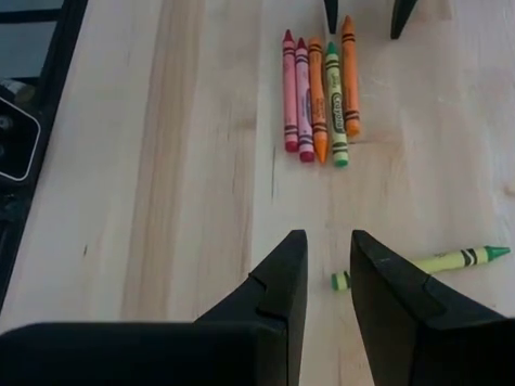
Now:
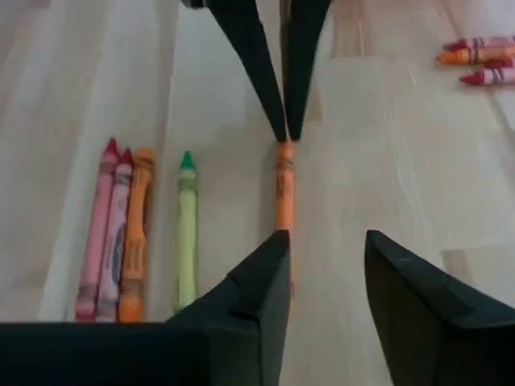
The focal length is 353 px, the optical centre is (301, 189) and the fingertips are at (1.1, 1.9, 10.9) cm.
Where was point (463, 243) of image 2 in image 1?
out of view
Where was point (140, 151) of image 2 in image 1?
[310, 39]
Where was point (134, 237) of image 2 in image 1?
[318, 97]
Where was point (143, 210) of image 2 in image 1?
[321, 79]
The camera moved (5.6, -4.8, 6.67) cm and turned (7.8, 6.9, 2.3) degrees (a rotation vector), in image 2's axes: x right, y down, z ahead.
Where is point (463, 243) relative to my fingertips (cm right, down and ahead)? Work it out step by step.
Same point in image 1: out of view, so can't triangulate
Depth by eye ≈ 16.2 cm
Right of the camera = (x − centre x) × depth ÷ focal length = (463 − 301) × 16.2 ÷ 353 = 7.4 cm
Down from the camera = (y − centre y) × depth ÷ focal length = (243 − 189) × 16.2 ÷ 353 = 2.5 cm
Offset = (right, down, depth) − fingertips = (7.4, 2.5, 16.2) − (1.1, 1.9, 10.9) = (6.3, 0.6, 5.3) cm
Would the fingertips close on that exact spot? no
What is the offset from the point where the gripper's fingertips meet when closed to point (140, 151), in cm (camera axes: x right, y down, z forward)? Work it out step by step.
Same point in image 1: (310, 39)
Lens distortion: small
Corrected for the turn = (310, 39) rotated by (-7.8, -6.9, -2.3) degrees = (263, 93)
Shift in x = 263 − 140 = 123 px
Pixels from centre = 263 − 301 = -38 px
Depth = (focal length × move right − pixels from centre × move ahead) ÷ shift = (353 × 5.6 − (-38) × 6.67) ÷ 123 = (1976.8 − (-253.46)) ÷ 123 = 2230.26 ÷ 123 = 18.1 cm
Right of the camera = (x − centre x) × depth ÷ focal length = (140 − 301) × 18.1 ÷ 353 = -8.3 cm
Down from the camera = (y − centre y) × depth ÷ focal length = (151 − 189) × 18.1 ÷ 353 = -1.9 cm
Offset = (right, down, depth) − fingertips = (-8.3, -1.9, 18.1) − (1.1, 1.9, 10.9) = (-9.4, -3.8, 7.2) cm
Would the fingertips close on that exact spot? no
